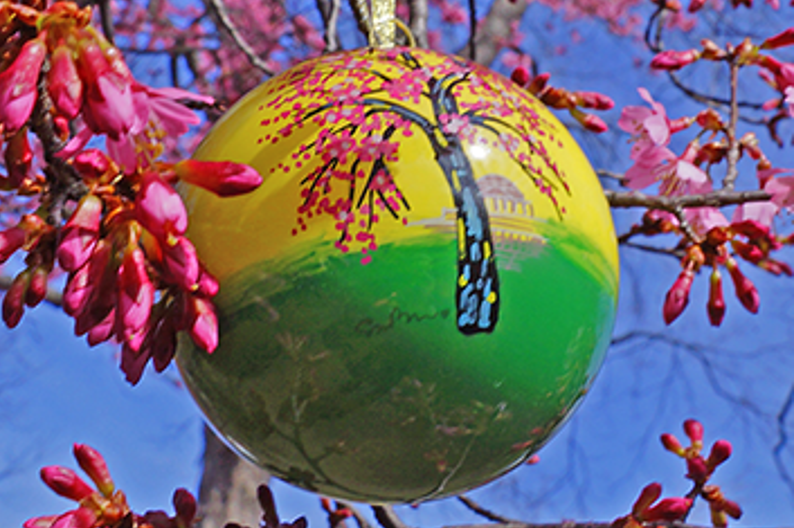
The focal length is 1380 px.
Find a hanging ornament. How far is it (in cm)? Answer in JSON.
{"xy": [399, 277], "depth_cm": 24.2}
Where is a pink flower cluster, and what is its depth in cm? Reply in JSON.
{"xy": [48, 140], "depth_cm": 23.9}
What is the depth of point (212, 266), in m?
0.256
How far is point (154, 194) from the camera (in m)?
0.232
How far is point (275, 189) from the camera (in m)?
0.252
